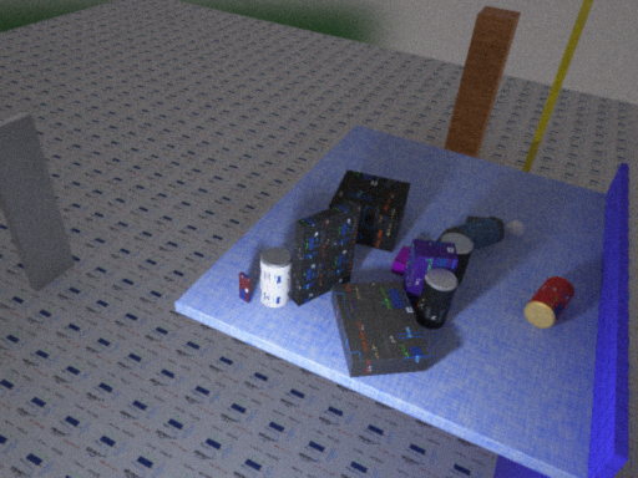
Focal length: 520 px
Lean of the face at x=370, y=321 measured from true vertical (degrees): 90 degrees
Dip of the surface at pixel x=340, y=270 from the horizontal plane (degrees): 90 degrees
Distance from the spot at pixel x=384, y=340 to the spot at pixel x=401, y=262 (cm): 25.8 centimeters
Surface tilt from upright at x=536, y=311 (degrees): 1 degree
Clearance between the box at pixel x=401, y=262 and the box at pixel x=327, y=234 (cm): 10.6 centimeters
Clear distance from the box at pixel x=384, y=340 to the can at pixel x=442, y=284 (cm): 1.9 centimeters
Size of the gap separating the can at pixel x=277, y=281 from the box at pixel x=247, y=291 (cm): 2.0 centimeters
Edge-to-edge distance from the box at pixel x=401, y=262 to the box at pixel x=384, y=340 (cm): 6.8 centimeters
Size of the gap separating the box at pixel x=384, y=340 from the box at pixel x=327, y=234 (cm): 2.3 centimeters
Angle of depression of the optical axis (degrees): 38 degrees
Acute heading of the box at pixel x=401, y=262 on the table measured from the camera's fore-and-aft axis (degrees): 24 degrees
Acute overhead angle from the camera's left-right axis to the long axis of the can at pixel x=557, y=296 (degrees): 49 degrees
